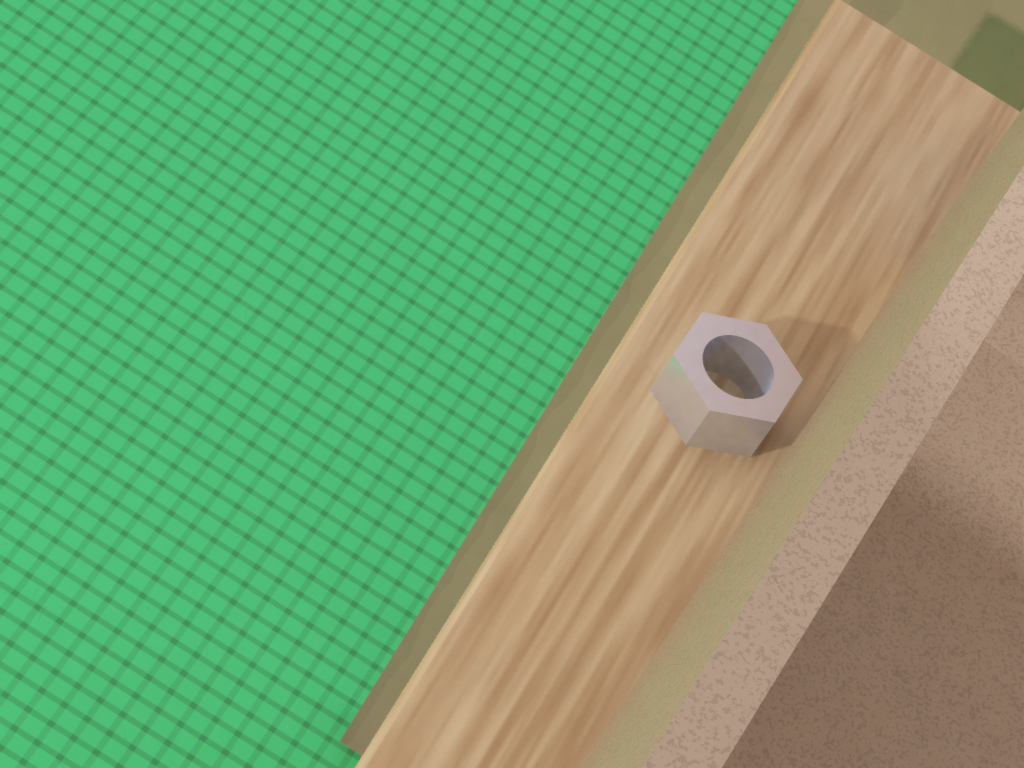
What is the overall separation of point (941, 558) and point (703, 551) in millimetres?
68

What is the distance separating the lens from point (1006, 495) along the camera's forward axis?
2.893 ft

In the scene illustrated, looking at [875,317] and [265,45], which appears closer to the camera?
[875,317]

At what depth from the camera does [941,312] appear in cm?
60.4

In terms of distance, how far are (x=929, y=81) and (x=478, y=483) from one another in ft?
2.159

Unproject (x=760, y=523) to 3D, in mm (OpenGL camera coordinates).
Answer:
(55, -31, -717)

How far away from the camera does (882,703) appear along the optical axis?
82.6 cm

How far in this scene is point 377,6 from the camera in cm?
175.9

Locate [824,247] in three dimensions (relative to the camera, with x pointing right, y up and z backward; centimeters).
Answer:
(8.8, 3.8, -91.6)

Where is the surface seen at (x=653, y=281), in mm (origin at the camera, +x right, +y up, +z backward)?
(52, 38, -1205)

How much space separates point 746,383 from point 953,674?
0.097 meters

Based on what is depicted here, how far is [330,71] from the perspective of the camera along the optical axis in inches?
67.74

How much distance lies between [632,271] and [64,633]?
1.287 ft

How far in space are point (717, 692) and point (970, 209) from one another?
0.802 feet

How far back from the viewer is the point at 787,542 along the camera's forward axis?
22.04 inches

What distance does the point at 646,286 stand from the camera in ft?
3.965

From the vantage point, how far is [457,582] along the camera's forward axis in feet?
4.502

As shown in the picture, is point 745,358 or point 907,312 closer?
point 907,312

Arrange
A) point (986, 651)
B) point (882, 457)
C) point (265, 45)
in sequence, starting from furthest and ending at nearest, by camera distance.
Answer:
point (265, 45), point (986, 651), point (882, 457)

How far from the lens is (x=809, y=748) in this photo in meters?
0.811

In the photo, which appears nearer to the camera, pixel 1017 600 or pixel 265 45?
pixel 1017 600

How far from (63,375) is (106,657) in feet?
0.506

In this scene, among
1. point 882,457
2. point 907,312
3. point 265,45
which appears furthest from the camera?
point 265,45
